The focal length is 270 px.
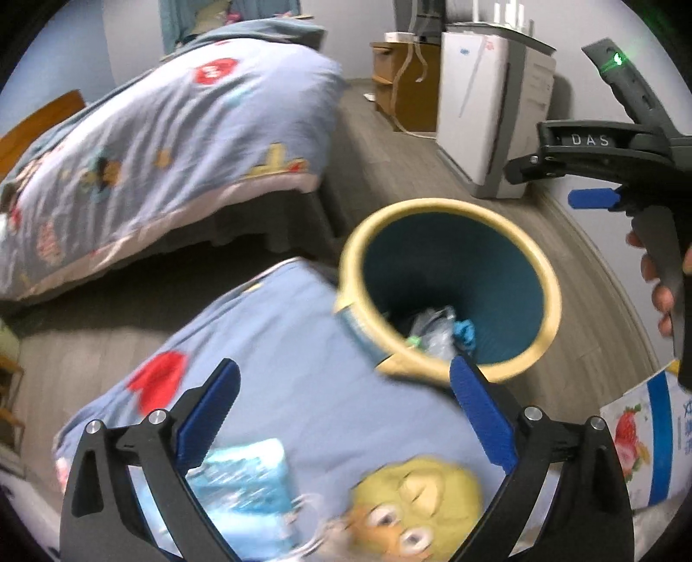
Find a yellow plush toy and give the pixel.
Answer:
[420,510]

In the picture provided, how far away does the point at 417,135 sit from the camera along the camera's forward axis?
3.796ft

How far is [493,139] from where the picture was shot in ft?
2.05

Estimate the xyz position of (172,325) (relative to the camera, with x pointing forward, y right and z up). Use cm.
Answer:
(55.9, -43.5, -9.9)

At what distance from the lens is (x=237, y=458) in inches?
7.35

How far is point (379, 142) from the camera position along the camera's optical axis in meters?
1.11

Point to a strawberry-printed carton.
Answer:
[645,437]

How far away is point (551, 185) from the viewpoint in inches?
26.79

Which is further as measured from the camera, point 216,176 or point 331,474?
point 216,176

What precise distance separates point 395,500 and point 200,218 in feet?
1.43

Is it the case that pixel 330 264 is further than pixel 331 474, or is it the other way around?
pixel 330 264

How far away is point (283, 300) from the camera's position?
290 millimetres

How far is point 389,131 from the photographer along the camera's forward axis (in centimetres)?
120.9

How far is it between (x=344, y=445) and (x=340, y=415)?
0.03 meters

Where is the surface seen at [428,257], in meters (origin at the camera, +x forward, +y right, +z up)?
(0.406, 0.130, 0.045)

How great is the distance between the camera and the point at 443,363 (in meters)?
0.21

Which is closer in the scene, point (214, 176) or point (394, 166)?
point (214, 176)

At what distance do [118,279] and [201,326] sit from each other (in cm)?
72.8

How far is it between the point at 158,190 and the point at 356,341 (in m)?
0.41

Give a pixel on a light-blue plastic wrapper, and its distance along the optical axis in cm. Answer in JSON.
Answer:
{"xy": [242, 479], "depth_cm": 17.4}
